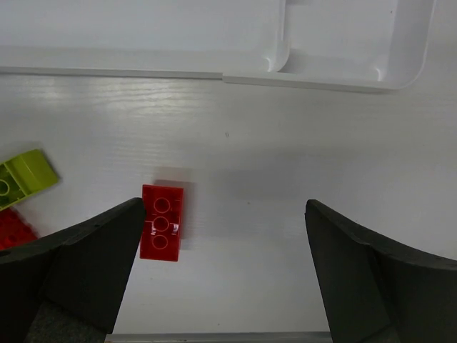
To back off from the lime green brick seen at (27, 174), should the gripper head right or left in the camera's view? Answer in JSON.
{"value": "right"}
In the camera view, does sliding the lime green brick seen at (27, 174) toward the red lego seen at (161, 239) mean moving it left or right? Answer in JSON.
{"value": "right"}
